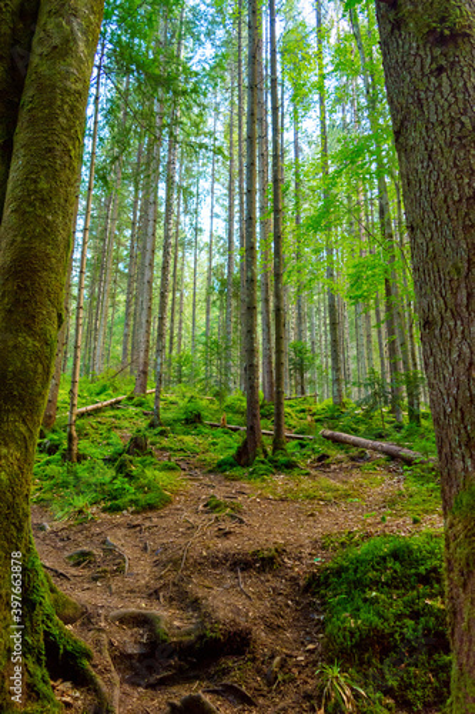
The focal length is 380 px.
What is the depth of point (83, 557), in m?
4.25
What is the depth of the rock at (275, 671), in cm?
265.7
